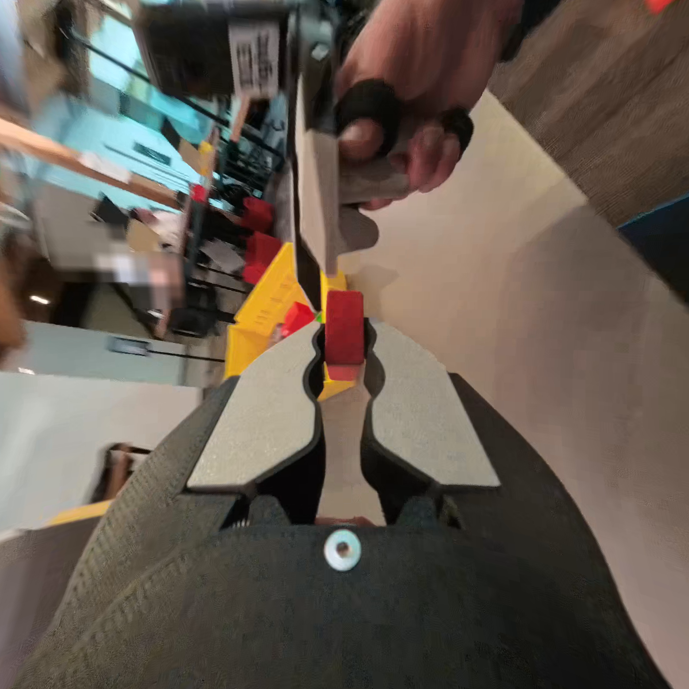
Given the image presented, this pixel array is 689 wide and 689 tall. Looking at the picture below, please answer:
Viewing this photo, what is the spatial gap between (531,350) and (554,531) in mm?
202

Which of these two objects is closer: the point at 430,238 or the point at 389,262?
the point at 430,238

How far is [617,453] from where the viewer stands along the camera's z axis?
17.5 centimetres

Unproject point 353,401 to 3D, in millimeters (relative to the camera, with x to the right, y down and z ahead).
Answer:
(13, 77, 396)

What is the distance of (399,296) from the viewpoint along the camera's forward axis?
1.172ft

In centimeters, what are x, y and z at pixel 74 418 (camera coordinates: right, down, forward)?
(-341.4, 93.4, 374.8)

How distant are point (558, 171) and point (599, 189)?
2.691 feet

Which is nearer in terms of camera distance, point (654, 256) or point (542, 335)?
point (542, 335)

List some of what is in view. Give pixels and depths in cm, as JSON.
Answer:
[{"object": "floor", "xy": [601, 91], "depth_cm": 82.4}, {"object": "red rectangular plastic block", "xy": [344, 333], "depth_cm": 11.5}]

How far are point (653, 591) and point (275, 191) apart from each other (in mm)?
3927

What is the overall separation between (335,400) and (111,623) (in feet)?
1.29

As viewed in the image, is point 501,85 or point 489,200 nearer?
point 489,200

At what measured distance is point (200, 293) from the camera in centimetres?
303.3

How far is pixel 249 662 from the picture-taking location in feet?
0.12

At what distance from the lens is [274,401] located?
83mm

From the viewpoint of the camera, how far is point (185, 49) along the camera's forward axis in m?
0.16

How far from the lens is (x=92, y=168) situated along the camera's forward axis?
344.3 centimetres

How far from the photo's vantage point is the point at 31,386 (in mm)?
3689
